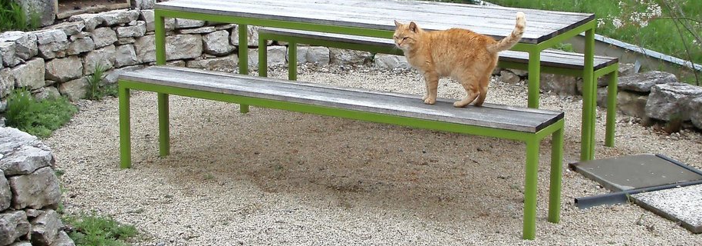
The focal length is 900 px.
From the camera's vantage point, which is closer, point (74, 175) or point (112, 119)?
point (74, 175)

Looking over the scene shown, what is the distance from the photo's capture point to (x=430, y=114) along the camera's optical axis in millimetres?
4239

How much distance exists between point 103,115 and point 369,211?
2699mm

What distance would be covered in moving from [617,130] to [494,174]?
4.50 feet

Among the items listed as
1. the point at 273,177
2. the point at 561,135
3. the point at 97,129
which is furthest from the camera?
the point at 97,129

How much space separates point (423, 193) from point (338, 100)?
2.55 feet

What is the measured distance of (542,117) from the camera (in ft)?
13.6

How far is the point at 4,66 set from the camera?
6082 millimetres

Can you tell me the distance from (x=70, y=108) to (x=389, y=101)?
2.95 meters

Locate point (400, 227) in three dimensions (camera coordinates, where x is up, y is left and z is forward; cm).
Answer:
(-52, -24, 442)

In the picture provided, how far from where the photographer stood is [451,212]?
4629mm

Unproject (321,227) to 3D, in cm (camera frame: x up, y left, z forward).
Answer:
(-51, 15, 443)

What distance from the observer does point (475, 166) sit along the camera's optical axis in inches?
211

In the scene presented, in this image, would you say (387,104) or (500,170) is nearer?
(387,104)

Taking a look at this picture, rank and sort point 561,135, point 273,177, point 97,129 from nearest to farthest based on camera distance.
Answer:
1. point 561,135
2. point 273,177
3. point 97,129

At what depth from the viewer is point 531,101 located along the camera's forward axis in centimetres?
456

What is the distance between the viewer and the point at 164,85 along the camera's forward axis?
5129 millimetres

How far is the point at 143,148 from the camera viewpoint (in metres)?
5.84

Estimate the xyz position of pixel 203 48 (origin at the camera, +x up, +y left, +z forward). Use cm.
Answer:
(62, 124, 766)

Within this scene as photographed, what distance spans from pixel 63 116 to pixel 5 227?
9.37 feet

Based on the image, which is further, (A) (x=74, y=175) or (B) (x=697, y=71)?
(B) (x=697, y=71)

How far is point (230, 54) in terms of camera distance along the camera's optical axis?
25.6 feet

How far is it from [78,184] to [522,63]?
2.63 m
